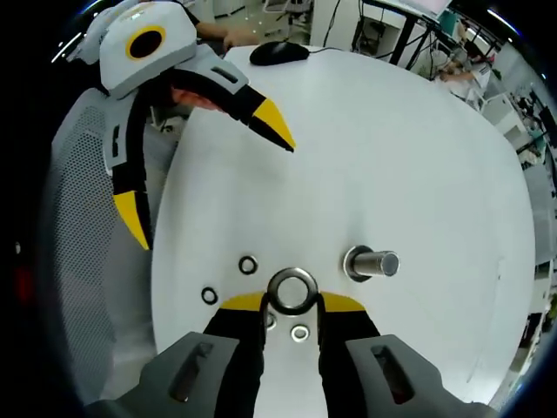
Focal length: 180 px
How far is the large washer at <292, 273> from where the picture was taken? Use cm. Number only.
12.7
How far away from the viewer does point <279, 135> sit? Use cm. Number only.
14.3
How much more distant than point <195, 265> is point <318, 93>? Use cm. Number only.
5.9
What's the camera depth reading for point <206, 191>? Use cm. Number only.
19.5
